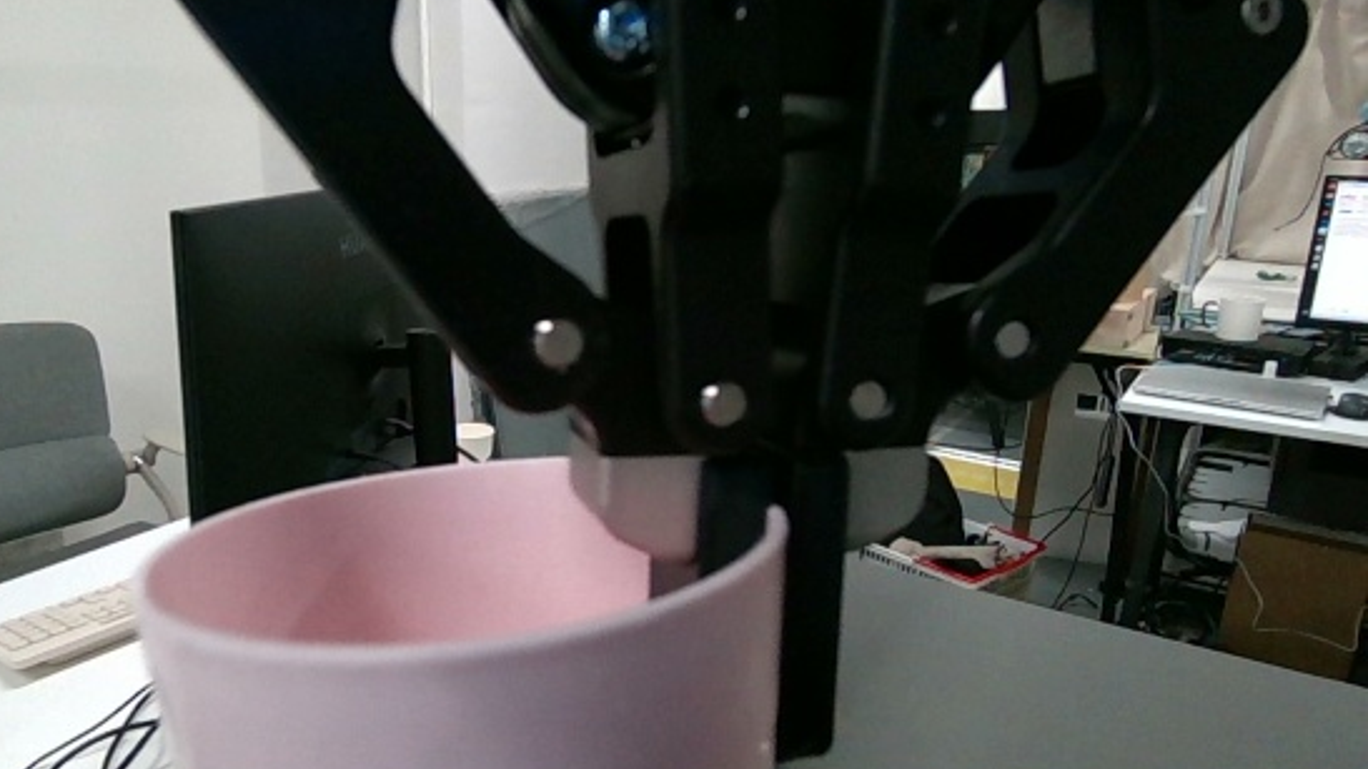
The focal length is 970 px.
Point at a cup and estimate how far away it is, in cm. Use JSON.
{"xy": [474, 765], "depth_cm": 8.5}
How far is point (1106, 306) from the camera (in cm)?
12.1
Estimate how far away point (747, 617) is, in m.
0.100
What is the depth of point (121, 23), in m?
2.223
